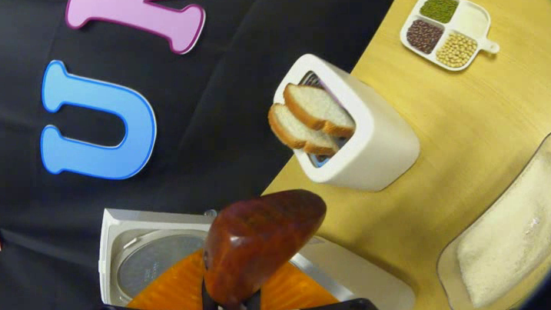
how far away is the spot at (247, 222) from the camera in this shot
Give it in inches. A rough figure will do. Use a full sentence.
From where the picture was taken, the spot at (247, 222) is about 3 in away.
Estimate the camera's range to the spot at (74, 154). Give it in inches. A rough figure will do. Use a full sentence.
The spot at (74, 154) lies at roughly 18 in from the camera.
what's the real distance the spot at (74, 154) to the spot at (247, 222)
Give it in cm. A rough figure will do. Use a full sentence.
Between the spot at (74, 154) and the spot at (247, 222), the distance is 60 cm.
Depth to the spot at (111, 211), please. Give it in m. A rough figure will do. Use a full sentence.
The distance from the camera to the spot at (111, 211) is 0.26 m.
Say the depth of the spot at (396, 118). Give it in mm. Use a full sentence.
The z-distance from the camera to the spot at (396, 118) is 343 mm.
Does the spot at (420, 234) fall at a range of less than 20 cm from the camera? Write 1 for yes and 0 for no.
0
